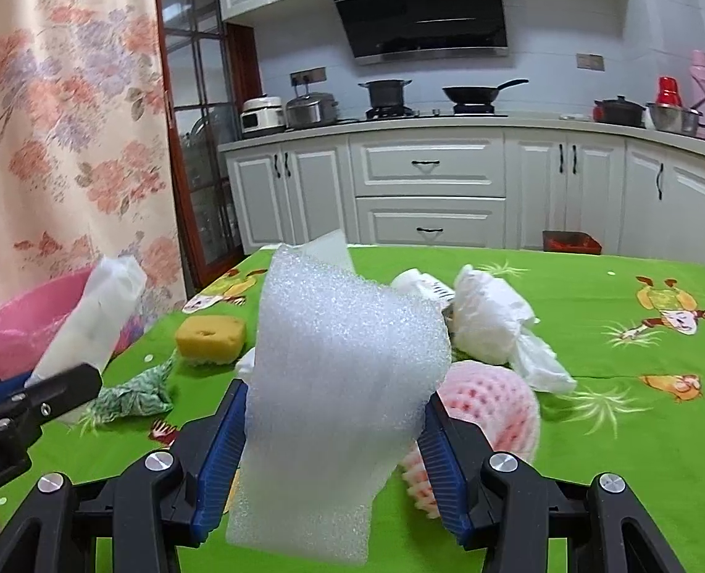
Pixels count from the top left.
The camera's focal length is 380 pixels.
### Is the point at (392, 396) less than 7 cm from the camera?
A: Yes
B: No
B

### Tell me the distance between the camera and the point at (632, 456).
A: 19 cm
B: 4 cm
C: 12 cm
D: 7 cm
A

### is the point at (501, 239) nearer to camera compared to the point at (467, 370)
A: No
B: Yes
A

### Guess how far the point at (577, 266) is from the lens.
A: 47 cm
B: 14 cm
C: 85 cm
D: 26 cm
A

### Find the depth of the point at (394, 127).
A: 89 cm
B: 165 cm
B

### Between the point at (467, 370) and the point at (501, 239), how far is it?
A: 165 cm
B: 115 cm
A

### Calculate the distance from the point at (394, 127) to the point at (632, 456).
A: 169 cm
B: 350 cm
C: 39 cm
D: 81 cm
A

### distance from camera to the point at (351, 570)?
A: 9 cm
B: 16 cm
B

